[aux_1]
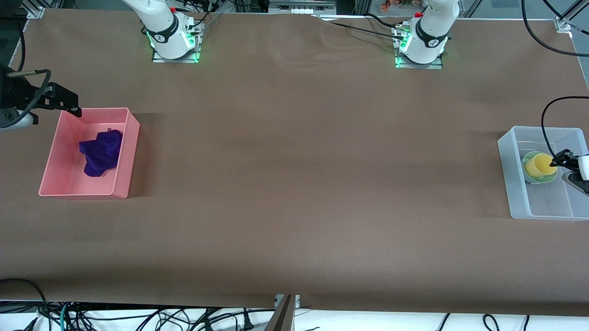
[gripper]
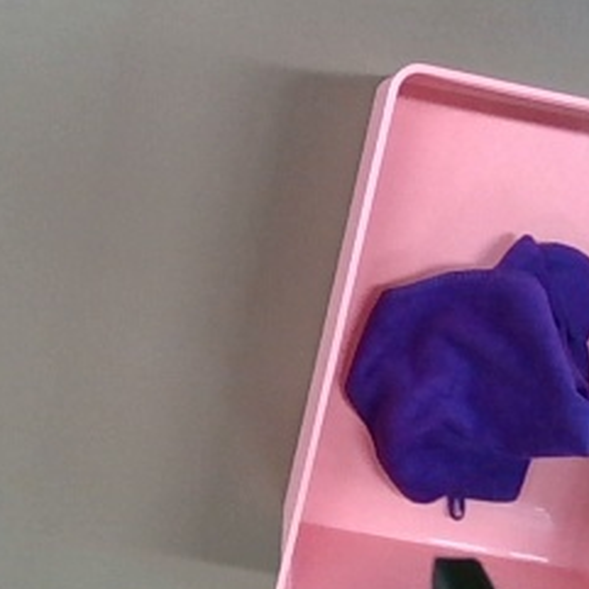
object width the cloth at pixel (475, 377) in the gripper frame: 14.8 cm.
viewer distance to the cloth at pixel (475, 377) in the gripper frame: 57.6 cm.
